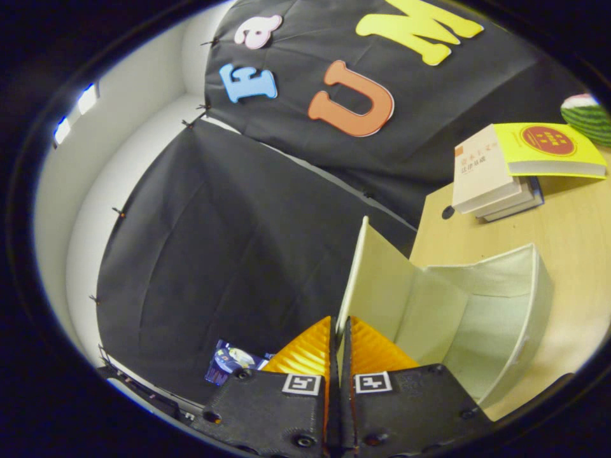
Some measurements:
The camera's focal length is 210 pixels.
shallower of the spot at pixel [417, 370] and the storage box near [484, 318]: the spot at pixel [417, 370]
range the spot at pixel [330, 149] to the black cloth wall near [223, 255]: 726 mm
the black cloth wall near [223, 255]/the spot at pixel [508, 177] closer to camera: the spot at pixel [508, 177]
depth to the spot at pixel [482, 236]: 370 mm
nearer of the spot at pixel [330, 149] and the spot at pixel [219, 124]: the spot at pixel [330, 149]
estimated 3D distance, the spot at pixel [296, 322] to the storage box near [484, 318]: 810 mm
